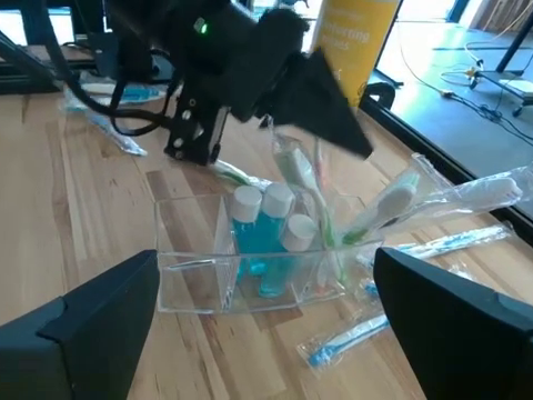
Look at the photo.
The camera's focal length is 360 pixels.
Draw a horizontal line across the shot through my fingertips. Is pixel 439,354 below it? Yes.
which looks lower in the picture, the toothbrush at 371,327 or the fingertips The toothbrush at 371,327.
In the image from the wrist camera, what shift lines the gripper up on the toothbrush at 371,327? Right by 4.0 inches; down by 6.0 inches.
